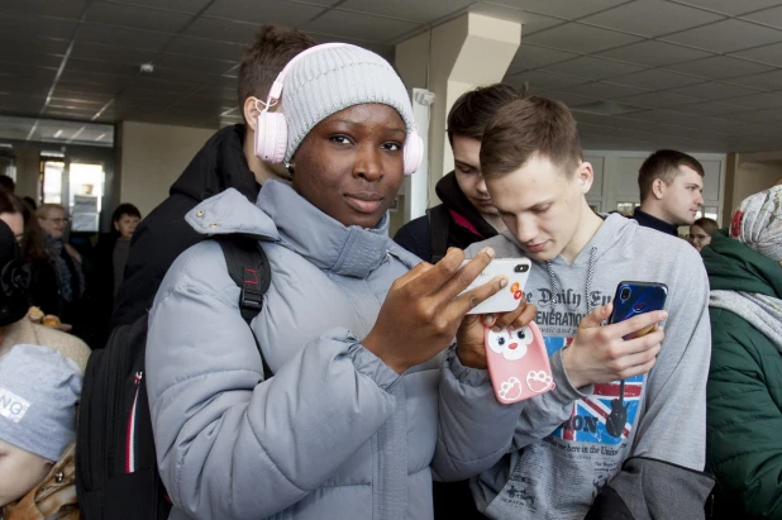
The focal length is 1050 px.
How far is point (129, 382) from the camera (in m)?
1.149
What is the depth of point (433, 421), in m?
1.179
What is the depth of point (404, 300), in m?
0.973
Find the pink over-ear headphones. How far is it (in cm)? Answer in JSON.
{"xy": [279, 124], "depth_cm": 117.5}
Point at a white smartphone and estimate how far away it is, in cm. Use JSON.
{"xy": [509, 291], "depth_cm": 107.9}
